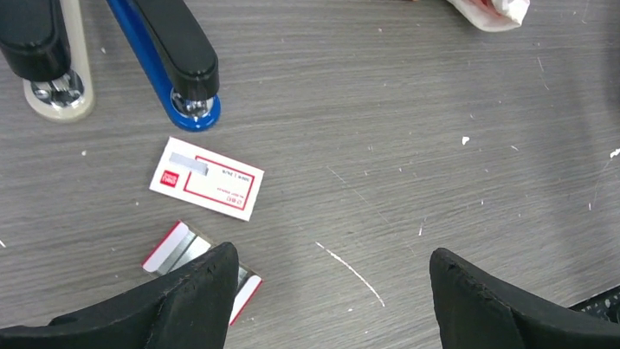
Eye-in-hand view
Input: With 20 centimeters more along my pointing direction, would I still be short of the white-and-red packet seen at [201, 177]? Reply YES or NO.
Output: NO
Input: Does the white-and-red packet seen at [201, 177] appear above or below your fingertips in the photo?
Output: The white-and-red packet seen at [201, 177] appears above the fingertips in the photo.
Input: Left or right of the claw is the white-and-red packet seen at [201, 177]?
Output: Left for the white-and-red packet seen at [201, 177].
